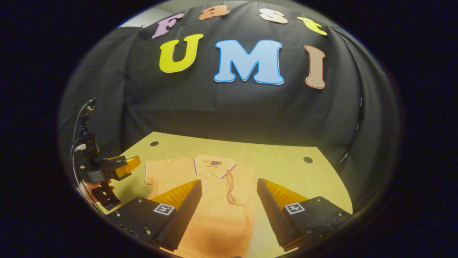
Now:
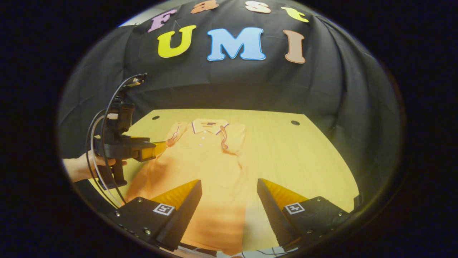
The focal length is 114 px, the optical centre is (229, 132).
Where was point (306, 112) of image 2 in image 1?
[319, 145]
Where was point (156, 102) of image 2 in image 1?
[156, 123]
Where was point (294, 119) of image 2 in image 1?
[307, 155]
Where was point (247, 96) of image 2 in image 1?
[258, 128]
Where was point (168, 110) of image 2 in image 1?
[169, 135]
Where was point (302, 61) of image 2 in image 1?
[322, 85]
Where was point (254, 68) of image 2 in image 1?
[269, 95]
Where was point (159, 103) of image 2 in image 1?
[160, 125]
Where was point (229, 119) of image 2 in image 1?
[237, 157]
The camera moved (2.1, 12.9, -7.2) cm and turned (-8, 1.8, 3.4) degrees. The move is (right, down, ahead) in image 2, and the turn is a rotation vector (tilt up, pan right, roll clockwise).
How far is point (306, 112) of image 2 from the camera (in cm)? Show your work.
Same point in image 1: (319, 145)
Lens distortion: too large to triangulate
Depth by eye ≈ 67.1 cm
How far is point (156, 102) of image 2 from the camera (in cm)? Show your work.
Same point in image 1: (156, 123)
Lens distortion: too large to triangulate
Depth by eye ≈ 72.3 cm
